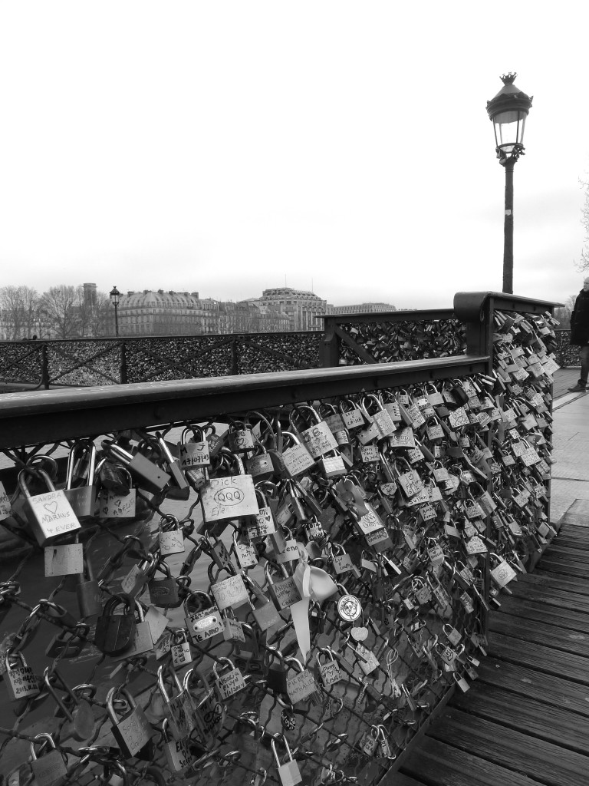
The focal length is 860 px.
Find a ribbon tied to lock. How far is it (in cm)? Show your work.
Location: (307, 592)
Edges: (303, 546), (304, 661)
Apparent size = sqrt((304 - 303)**2 + (661 - 546)**2) = 115 px
Physical size ~ 13.1 cm
Depth = focal length * physical size / apparent size = 860 * 13.1 / 115 = 98.0 cm
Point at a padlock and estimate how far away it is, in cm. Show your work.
Location: (46, 510)
Edges: (25, 467), (60, 534)
Apparent size = sqrt((60 - 25)**2 + (534 - 467)**2) = 76 px
Physical size ~ 7.5 cm
Depth = focal length * physical size / apparent size = 860 * 7.5 / 76 = 84.9 cm
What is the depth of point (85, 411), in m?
0.863
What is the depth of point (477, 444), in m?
1.308
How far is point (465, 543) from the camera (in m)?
1.261
